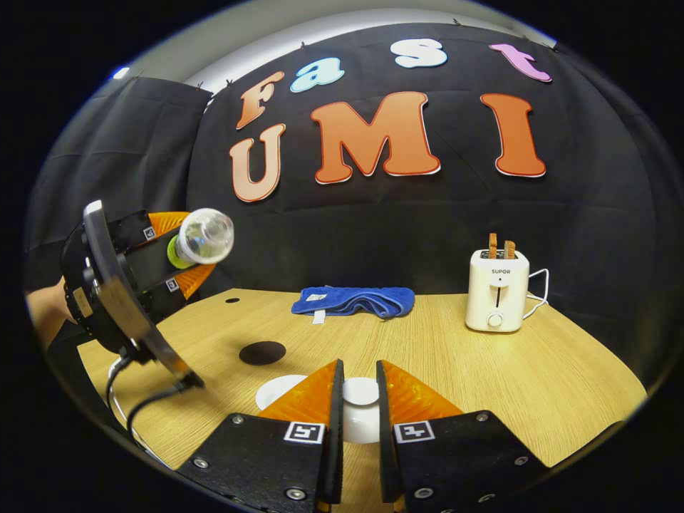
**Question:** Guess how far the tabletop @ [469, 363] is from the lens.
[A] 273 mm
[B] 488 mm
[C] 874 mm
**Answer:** [A]

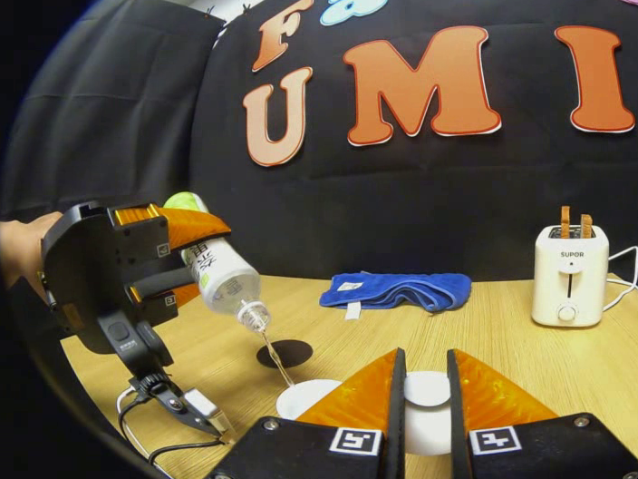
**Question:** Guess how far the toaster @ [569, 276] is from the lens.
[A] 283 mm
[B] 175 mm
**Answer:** [A]

